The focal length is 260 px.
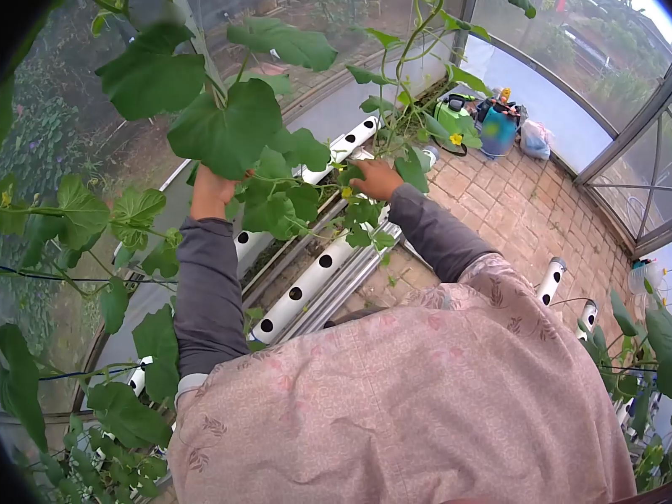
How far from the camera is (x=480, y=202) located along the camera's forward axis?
4.599ft

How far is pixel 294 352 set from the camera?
0.259 metres

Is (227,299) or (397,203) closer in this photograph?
(227,299)

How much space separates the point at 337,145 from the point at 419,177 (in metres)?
0.538

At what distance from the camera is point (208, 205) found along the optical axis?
1.094 feet

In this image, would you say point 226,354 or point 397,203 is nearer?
point 226,354

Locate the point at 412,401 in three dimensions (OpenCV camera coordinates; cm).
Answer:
(6.3, 12.6, 18.5)

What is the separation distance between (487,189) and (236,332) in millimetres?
1646

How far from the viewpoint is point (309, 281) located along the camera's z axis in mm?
850

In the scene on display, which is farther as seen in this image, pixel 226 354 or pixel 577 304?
pixel 577 304

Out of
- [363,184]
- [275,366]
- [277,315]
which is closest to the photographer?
[275,366]

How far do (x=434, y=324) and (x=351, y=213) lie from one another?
1.485ft

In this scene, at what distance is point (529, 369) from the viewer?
15.3cm

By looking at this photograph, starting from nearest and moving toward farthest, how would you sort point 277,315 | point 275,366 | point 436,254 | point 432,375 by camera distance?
1. point 432,375
2. point 275,366
3. point 436,254
4. point 277,315

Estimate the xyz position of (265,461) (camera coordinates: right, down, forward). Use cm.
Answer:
(-6.2, 17.0, 15.4)

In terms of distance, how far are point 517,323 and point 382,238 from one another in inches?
21.75

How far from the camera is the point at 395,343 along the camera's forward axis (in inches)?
9.47

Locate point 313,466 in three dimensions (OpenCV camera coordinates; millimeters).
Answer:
(-21, 161, 145)

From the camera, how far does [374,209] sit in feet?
2.522

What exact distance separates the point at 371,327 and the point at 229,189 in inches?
12.10

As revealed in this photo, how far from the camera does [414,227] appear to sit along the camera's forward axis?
1.426 ft

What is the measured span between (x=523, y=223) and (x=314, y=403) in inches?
66.48

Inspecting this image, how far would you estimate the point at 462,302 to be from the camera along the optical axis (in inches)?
10.38
